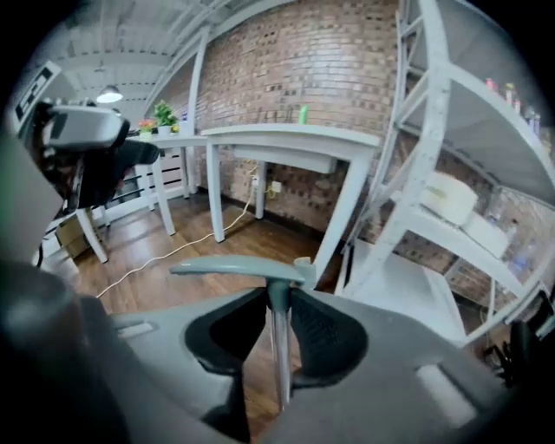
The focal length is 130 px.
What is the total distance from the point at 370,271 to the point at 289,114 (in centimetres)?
111.8

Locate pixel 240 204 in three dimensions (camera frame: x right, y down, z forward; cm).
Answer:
(-44.1, -21.5, 144.4)

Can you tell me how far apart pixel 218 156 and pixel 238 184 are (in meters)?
0.73

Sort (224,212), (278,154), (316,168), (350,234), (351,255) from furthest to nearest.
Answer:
(224,212), (350,234), (351,255), (278,154), (316,168)

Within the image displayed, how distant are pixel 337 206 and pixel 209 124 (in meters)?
1.81

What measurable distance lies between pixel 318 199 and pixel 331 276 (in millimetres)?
575

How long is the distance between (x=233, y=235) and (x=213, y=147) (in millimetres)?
668

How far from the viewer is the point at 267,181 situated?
1174 mm

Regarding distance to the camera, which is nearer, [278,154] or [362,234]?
[278,154]

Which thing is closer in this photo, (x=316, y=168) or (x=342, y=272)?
(x=316, y=168)

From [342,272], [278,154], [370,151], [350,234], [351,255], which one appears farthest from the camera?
[350,234]

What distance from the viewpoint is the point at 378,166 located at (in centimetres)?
67.9

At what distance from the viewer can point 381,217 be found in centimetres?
78.5

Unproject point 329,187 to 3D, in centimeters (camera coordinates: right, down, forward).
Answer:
(37.1, -26.1, 90.9)

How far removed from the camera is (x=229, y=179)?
56.20 inches

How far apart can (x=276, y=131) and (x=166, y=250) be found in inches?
40.21

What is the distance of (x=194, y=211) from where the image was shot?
4.197 ft

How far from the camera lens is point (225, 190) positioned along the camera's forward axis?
1.53 meters

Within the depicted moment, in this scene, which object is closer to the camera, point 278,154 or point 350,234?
point 278,154

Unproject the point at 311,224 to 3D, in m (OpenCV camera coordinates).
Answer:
(0.276, 0.009, 1.098)

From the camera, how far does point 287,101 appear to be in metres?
0.79

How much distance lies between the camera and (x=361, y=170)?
0.32 m

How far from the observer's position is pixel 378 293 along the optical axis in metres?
0.50
